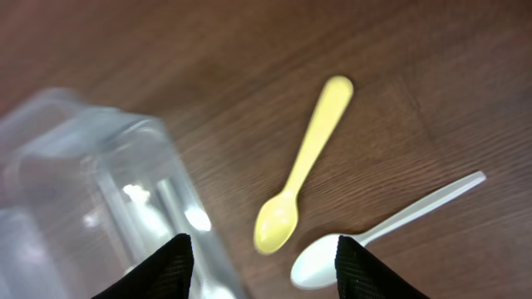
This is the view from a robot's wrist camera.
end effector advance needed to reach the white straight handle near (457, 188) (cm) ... 10.2
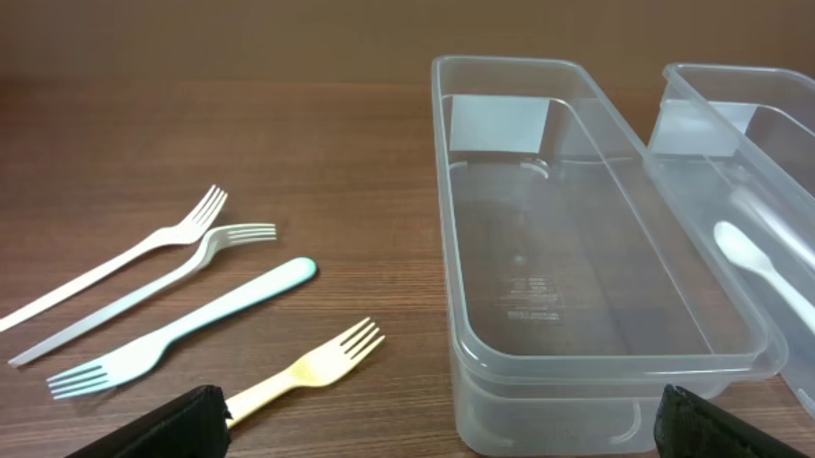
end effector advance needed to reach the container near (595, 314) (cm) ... 18.7
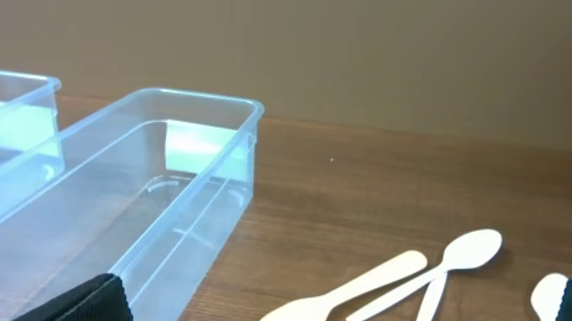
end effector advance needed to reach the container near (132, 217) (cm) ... 27.1
